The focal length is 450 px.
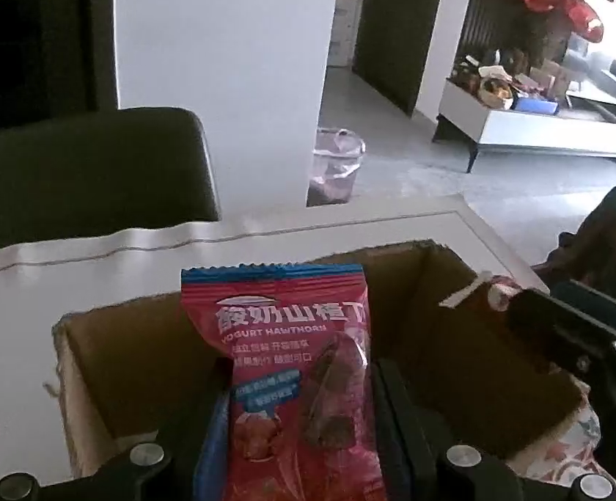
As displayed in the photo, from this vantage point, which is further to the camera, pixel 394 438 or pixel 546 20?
pixel 546 20

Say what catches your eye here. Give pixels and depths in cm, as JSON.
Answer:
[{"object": "pink-red snack packet", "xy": [292, 405], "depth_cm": 10.8}, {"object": "brown cardboard box", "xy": [105, 383], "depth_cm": 22.9}]

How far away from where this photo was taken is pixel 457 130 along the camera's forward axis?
7.671 ft

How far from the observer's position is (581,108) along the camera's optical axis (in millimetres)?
2453

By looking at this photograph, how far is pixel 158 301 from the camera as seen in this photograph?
0.217 meters

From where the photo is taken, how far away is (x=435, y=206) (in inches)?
23.50

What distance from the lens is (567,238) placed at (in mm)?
648

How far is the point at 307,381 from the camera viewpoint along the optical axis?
110mm

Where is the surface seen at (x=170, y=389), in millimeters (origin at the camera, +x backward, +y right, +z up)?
(-255, -83, -84)

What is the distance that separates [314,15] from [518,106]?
54.99 inches

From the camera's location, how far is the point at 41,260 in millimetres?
424

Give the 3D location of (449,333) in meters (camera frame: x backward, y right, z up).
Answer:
(-0.290, 0.095, -0.055)

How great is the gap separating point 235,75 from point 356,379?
1203 mm

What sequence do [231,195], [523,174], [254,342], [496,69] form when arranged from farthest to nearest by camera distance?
[523,174]
[496,69]
[231,195]
[254,342]

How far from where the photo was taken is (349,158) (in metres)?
1.714

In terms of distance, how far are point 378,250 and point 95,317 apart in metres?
0.164

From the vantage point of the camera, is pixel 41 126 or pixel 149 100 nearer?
pixel 41 126

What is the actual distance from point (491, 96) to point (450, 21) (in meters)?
0.576
